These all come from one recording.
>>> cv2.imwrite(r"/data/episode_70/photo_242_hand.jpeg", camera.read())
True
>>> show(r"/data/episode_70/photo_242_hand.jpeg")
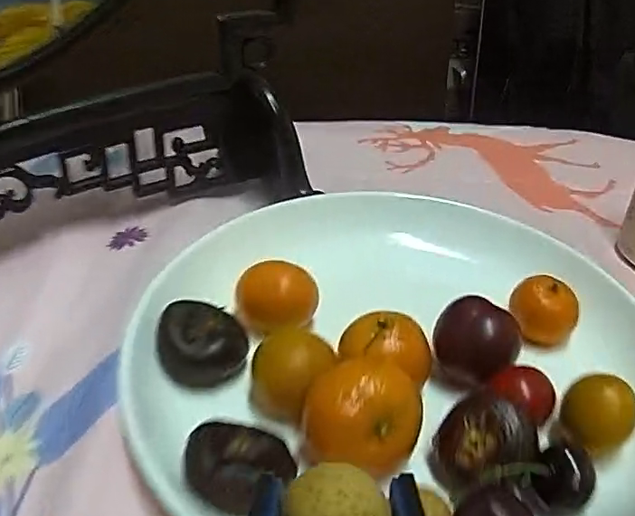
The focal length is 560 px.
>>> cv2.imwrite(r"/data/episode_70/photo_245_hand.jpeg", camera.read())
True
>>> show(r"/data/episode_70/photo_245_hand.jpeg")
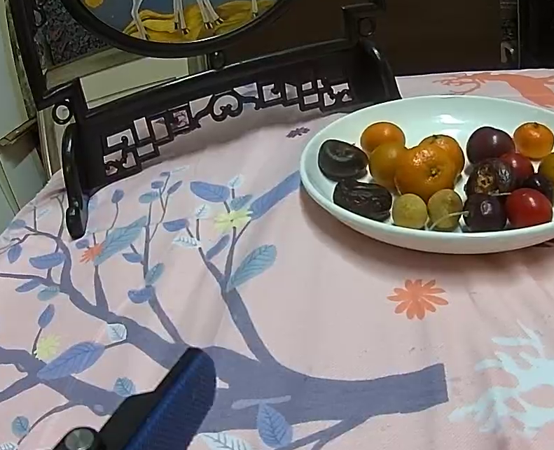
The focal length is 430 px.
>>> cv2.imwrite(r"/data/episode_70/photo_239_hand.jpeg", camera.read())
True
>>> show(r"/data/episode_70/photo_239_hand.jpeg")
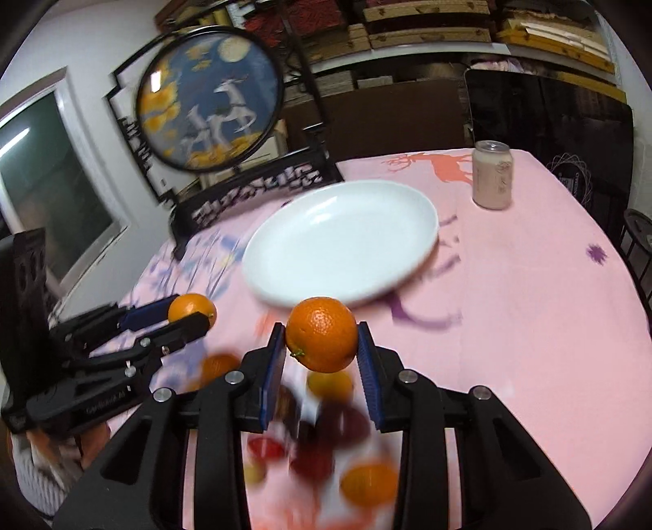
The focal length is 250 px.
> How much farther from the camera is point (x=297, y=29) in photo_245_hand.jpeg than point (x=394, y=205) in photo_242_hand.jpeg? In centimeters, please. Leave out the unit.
78.4
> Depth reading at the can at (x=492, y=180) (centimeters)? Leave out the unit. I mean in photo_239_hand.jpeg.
27.1
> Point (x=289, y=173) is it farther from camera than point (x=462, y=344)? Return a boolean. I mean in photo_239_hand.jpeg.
true
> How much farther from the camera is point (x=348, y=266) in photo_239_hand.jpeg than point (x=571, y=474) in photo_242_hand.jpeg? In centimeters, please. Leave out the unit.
11.8
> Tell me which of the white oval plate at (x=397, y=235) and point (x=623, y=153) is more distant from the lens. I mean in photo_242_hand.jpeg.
point (x=623, y=153)
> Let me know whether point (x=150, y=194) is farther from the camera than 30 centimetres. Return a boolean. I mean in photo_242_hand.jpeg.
true
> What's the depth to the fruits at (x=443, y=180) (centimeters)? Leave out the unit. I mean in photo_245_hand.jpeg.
28.2
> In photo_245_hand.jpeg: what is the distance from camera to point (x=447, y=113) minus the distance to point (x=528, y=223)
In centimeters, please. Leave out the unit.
17.8
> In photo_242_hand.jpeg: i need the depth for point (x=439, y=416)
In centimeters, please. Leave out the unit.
23.6
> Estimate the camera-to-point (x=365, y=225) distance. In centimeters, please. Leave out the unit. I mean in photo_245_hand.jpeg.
25.8
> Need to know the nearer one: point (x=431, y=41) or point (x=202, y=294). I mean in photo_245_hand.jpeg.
point (x=202, y=294)
